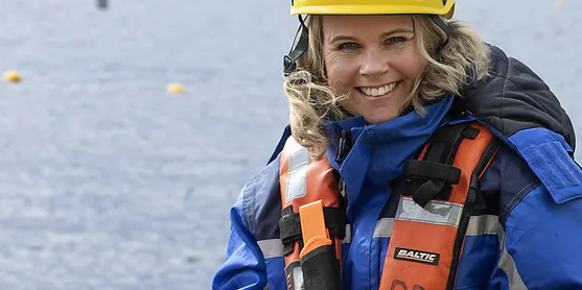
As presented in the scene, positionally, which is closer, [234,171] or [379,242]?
[379,242]

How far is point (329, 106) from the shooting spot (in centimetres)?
346

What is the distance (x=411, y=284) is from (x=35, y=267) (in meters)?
10.0

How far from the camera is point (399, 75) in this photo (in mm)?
3368

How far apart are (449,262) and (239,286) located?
63 centimetres

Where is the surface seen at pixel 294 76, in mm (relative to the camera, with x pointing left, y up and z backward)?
(-8, 175, -3537)

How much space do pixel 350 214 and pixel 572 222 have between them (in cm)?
58

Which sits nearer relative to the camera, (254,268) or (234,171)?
(254,268)

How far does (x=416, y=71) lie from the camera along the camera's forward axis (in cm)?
336

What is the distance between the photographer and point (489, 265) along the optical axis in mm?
3259

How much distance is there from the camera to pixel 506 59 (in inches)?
135

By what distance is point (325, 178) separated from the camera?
11.4 ft

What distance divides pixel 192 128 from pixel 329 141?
1832 cm

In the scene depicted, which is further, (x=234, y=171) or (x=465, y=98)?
(x=234, y=171)

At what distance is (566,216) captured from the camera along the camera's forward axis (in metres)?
3.10

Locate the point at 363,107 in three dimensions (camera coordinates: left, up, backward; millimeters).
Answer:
(-178, 92, -3428)

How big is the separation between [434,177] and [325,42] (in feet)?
1.56

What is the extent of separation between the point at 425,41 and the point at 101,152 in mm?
16211

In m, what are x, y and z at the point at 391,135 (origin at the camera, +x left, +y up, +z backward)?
(-0.24, 0.02, -3.33)

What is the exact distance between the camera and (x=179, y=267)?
1281cm

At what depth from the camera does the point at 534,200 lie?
3.11 meters
